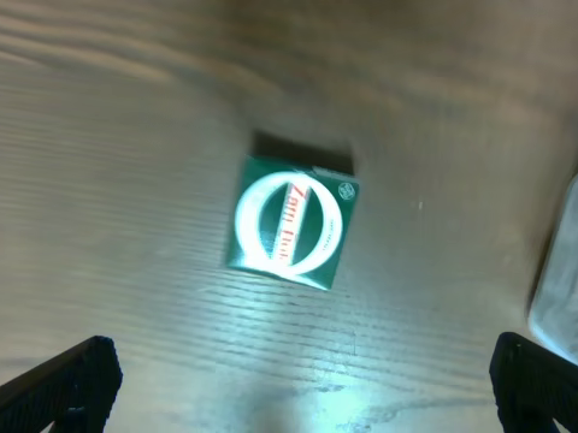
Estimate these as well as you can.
> How wide is the green box, for grasping purposes? Reply in plain English.
The green box measures 60mm across.
> Let me know the depth of the green box. Reply in plain English.
From the lens, the green box is about 205mm away.
